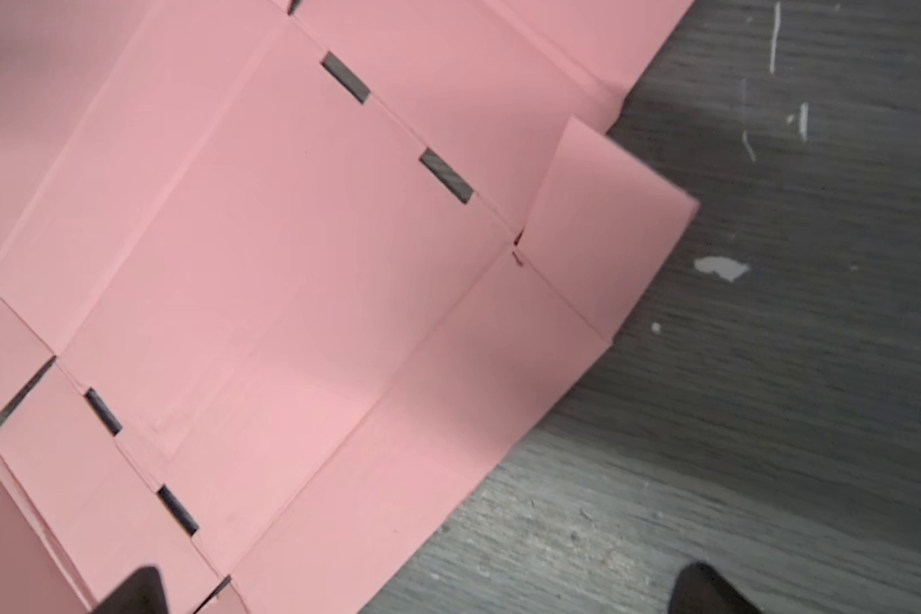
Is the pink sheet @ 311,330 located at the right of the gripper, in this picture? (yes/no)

no

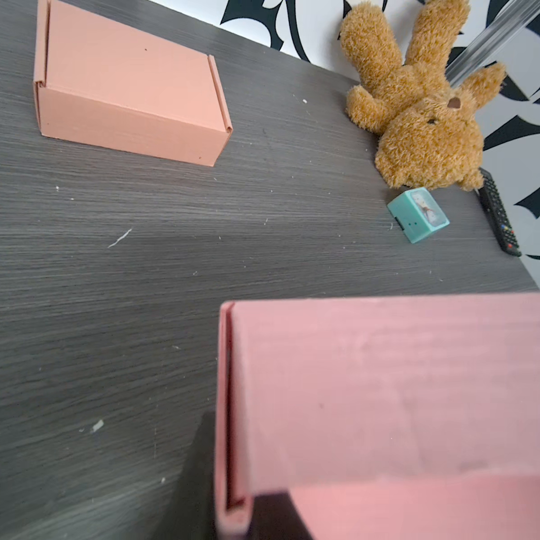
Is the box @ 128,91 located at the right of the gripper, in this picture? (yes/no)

no

